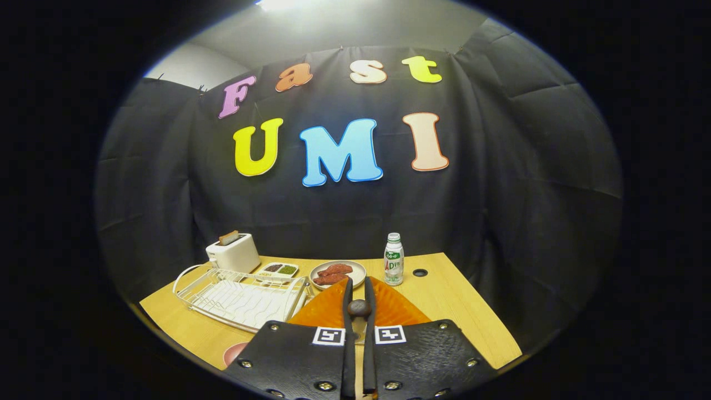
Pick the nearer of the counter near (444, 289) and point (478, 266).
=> the counter near (444, 289)
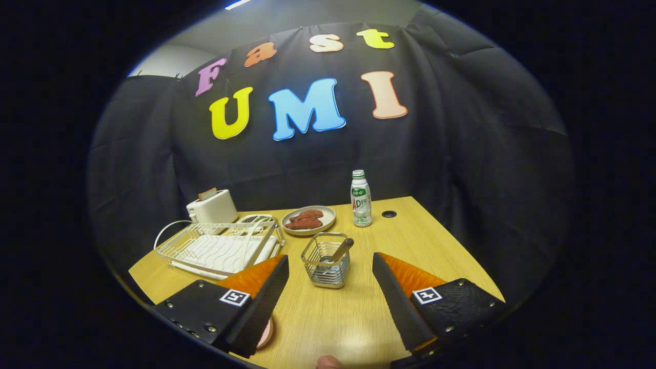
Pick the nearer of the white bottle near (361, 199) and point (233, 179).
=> the white bottle near (361, 199)
